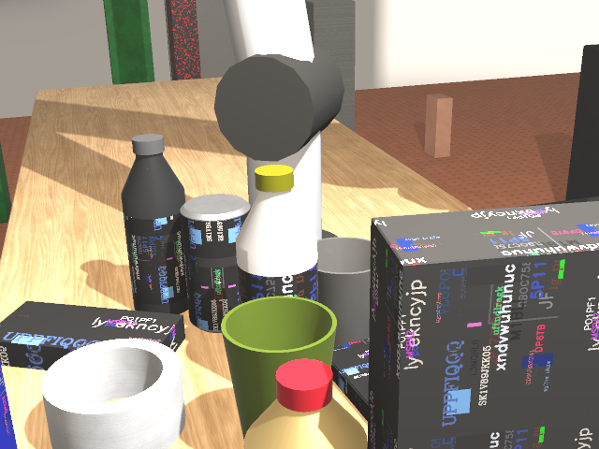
Of the can at (211, 256) and the spot at (186, 418), nearest the camera position is the spot at (186, 418).
A string stretched from the can at (211, 256) to the bottle at (154, 229) would measure 0.070 m.
The box at (77, 328) is at a depth of 0.665 m.
The distance from the camera to the bottle at (154, 229) is 0.701 m.
A straight line from the box at (77, 328) to the spot at (250, 446) would be 0.326 m long.
From where the picture was taken, the spot at (257, 381) is about 0.485 m away.
Depth-wise, the spot at (318, 248) exceeds the spot at (488, 425) by 0.341 m.
The distance between the camera and the spot at (185, 14) comes out to 2.075 m.
